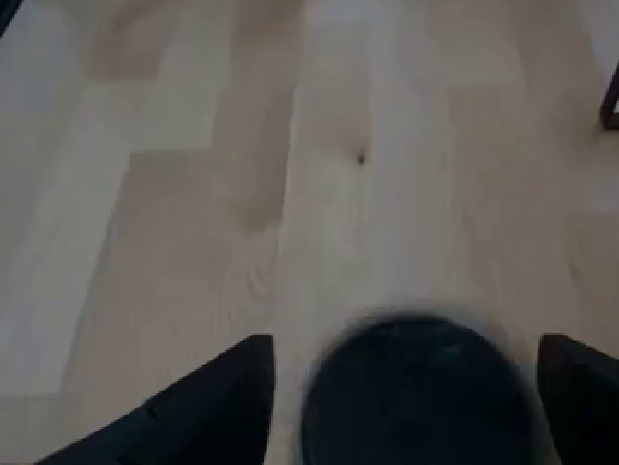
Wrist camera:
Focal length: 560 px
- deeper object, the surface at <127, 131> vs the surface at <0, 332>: the surface at <127, 131>
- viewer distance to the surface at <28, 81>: 37.6 cm
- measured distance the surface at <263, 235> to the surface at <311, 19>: 17.7 cm
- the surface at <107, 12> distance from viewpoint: 41.3 cm
